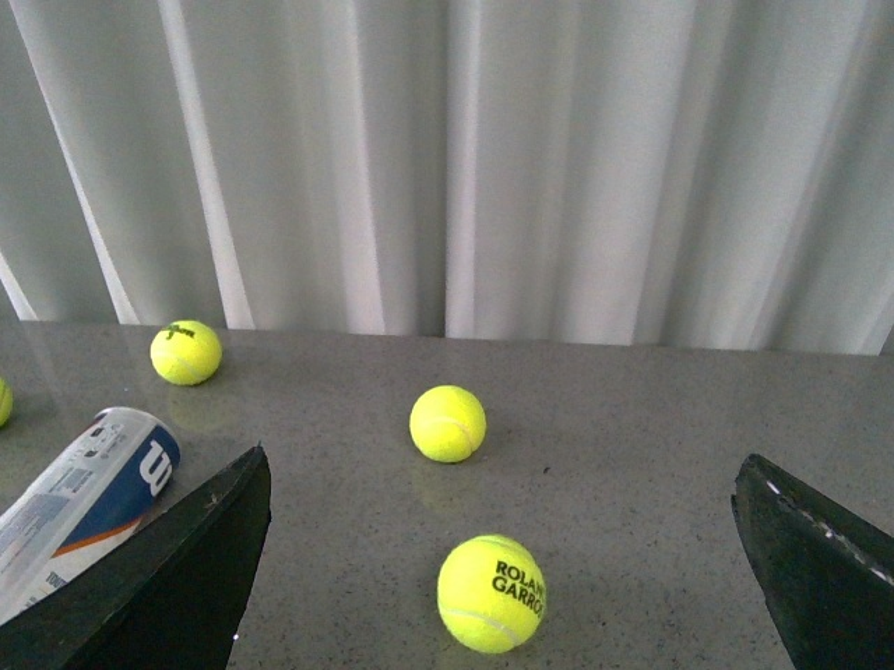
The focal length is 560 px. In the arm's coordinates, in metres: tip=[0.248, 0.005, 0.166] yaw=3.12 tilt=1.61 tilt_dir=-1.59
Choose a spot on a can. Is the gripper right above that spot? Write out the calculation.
Can: pixel (84, 503)
Going straight down, the gripper lands: below the image
Offset right in the image ≈ -0.261 m
Offset up in the image ≈ 0.199 m
Image right, in the arm's axes = (cos(yaw), sin(yaw)) = (cos(3.12), sin(3.12)) = (-1.000, 0.022)
Image up, in the arm's axes = (-sin(yaw), cos(yaw)) = (-0.022, -1.000)
Move = offset right × image right + offset up × image up = -0.261 × (-1.000, 0.022) + 0.199 × (-0.022, -1.000) = (0.257, -0.205) m
Goal = tip + move = (0.248, 0.005) + (0.257, -0.205) = (0.505, -0.200) m
Distance to move = √(0.257² + (-0.205)²) = 0.329 m
Lined up (within 0.02 m)? 0.329 ≥ 0.02, so no
